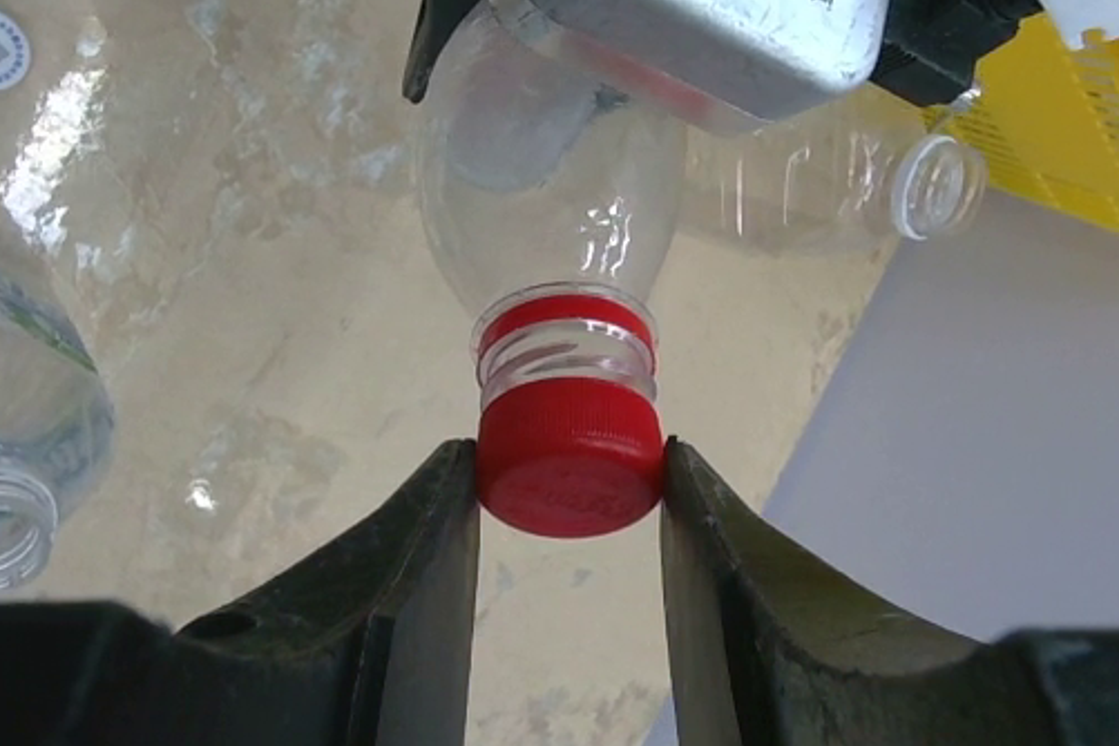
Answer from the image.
- width (the red cap at (x=568, y=445)): 0.03 meters
- distance camera to the red cap at (x=568, y=445): 0.13 meters
- est. distance the red cap at (x=568, y=445) to the bottle at (x=548, y=177): 0.04 meters
